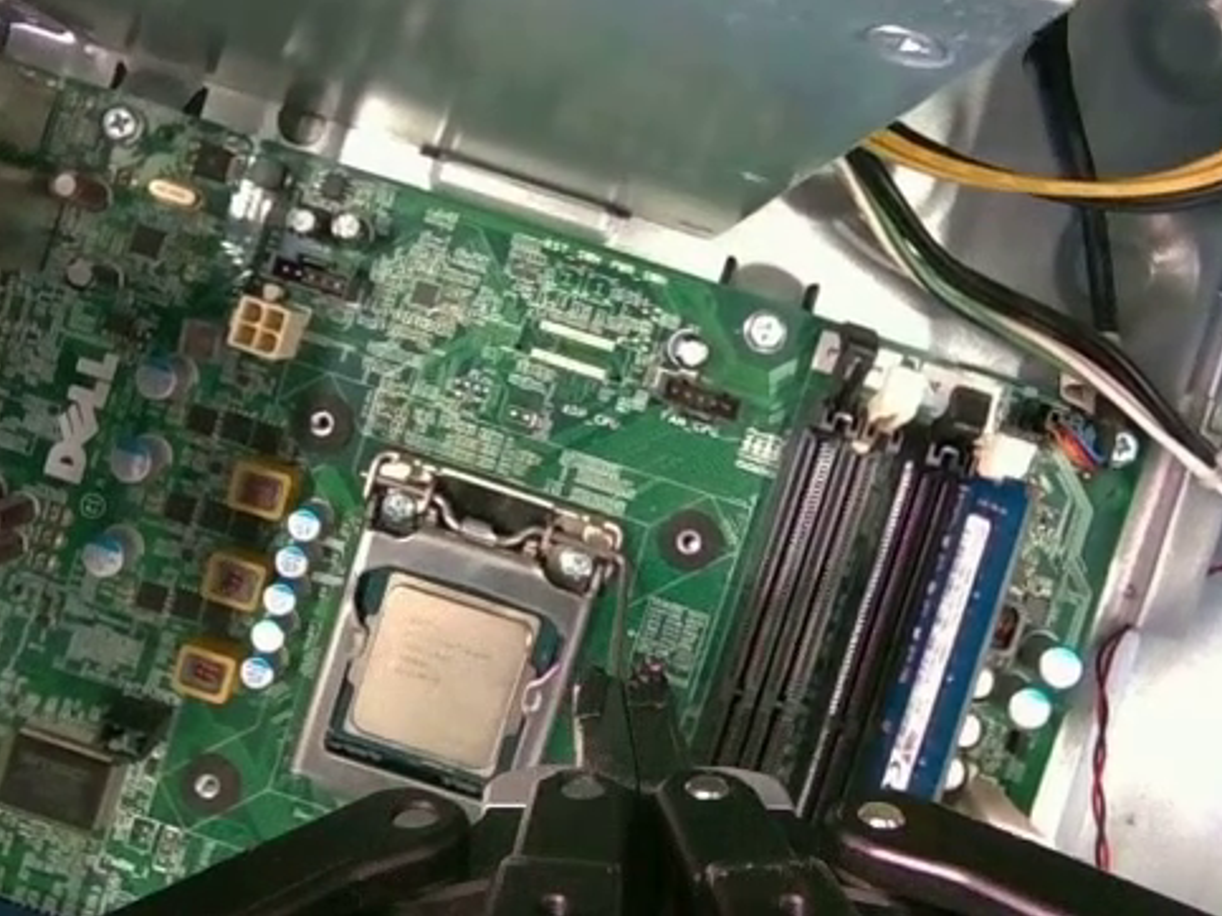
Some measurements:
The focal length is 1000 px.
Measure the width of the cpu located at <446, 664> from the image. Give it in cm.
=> 3.2 cm
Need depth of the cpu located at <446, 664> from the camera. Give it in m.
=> 0.192 m
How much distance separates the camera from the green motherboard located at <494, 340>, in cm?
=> 19.8 cm
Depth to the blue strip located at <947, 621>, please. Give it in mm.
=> 176 mm
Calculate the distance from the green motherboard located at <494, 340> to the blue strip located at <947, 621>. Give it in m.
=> 0.098 m
